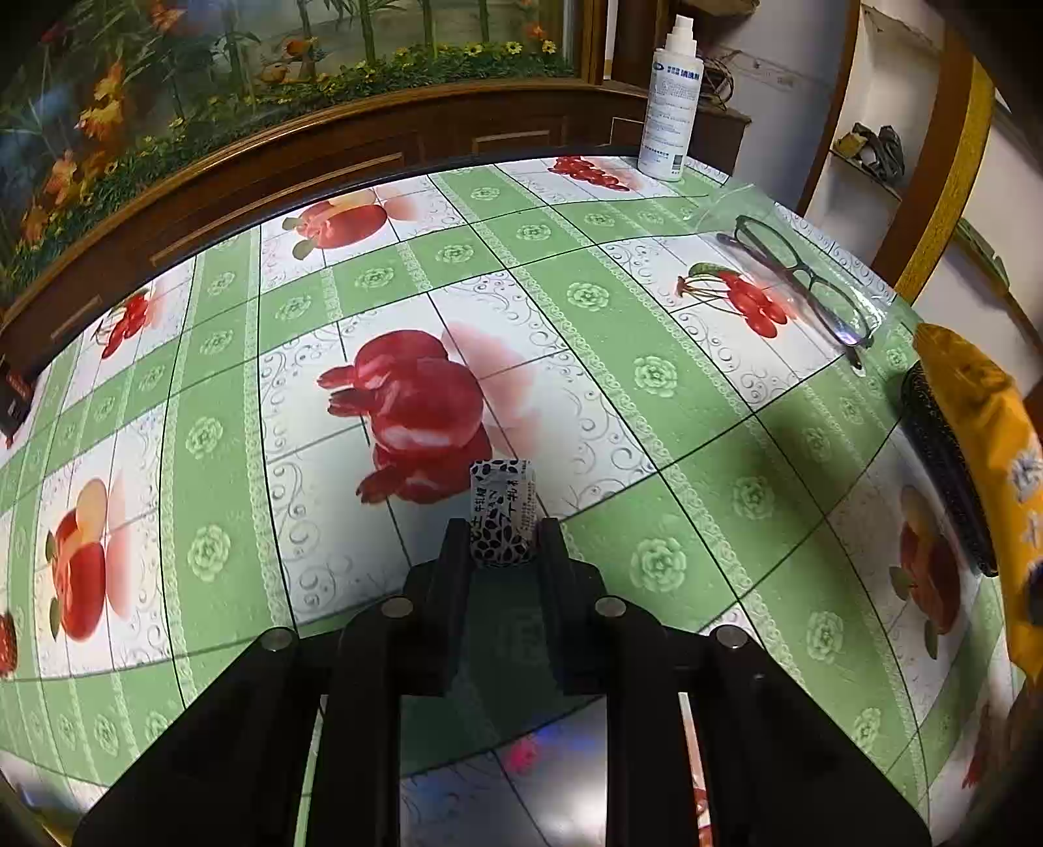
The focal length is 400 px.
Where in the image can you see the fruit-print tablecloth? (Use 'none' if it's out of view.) (652, 377)
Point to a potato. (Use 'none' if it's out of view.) none
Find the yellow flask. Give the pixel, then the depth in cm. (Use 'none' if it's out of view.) none
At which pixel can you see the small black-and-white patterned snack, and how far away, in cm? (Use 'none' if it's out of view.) (502, 505), 11.9 centimeters
